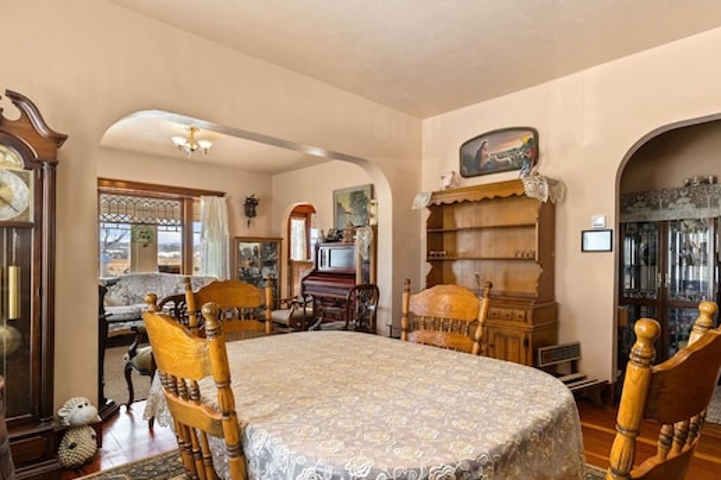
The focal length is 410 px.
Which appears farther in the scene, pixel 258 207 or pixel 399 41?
pixel 258 207

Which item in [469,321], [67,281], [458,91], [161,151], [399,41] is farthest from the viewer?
[161,151]

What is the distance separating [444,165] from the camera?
4593mm

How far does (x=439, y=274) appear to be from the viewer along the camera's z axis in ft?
14.6

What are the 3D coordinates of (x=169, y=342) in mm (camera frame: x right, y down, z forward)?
(-472, 256, 1044)

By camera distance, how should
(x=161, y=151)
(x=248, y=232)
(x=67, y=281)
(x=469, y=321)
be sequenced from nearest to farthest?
(x=469, y=321)
(x=67, y=281)
(x=161, y=151)
(x=248, y=232)

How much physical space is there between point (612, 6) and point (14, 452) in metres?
4.24

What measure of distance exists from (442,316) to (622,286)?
3476mm

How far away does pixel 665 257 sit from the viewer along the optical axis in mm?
4143

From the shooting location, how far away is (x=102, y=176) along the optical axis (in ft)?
20.4

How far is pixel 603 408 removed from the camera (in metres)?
3.24

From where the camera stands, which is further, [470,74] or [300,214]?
[300,214]

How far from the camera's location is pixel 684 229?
13.3 ft

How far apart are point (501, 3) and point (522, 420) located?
2526 millimetres

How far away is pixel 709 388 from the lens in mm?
776

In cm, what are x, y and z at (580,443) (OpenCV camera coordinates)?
(68, 62, 121)

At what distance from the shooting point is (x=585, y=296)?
11.4 feet

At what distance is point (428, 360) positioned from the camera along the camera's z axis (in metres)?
1.65

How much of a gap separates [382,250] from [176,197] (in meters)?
4.14

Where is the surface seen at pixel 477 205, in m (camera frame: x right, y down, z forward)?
(1.22, -0.35, 4.22)

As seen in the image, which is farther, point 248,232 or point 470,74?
point 248,232

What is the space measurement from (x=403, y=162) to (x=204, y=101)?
7.16 feet

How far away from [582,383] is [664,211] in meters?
2.19
